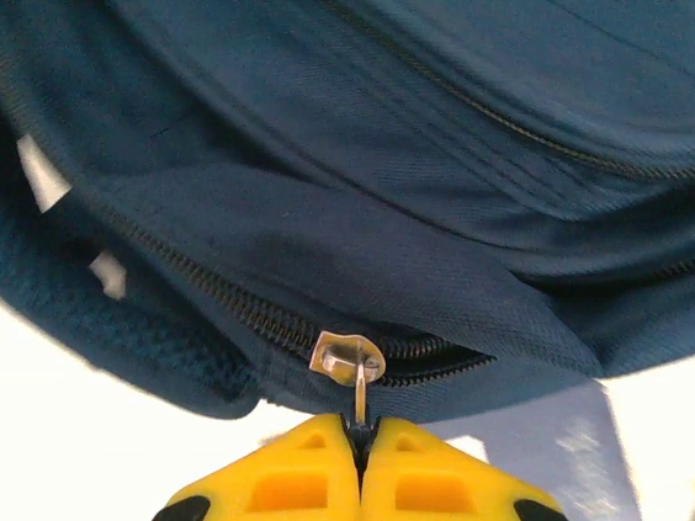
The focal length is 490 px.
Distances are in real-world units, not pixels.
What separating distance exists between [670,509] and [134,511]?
0.206m

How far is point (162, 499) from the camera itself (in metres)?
0.186

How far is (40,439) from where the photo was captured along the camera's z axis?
0.191 metres

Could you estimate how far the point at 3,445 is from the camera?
0.191 m

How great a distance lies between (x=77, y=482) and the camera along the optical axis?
18.8 cm

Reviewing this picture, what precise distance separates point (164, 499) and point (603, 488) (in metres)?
0.169

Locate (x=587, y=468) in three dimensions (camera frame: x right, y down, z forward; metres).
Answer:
(0.092, 0.080, 0.181)

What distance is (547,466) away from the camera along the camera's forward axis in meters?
0.180

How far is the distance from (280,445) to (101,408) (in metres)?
0.144

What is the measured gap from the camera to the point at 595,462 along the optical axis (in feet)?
0.593

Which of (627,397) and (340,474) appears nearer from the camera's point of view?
(340,474)

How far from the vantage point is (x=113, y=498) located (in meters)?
0.187

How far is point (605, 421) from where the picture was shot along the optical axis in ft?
0.597

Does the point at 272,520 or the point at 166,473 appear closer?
the point at 272,520

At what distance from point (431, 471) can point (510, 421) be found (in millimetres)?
128

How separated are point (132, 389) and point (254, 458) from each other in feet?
0.452

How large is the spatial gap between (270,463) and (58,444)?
161 millimetres

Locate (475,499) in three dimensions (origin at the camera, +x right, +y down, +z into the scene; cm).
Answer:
(1.7, 3.2, 6.4)

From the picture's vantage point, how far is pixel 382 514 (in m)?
0.059

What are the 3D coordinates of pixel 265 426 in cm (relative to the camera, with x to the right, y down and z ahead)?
(-3.2, 6.4, 18.7)
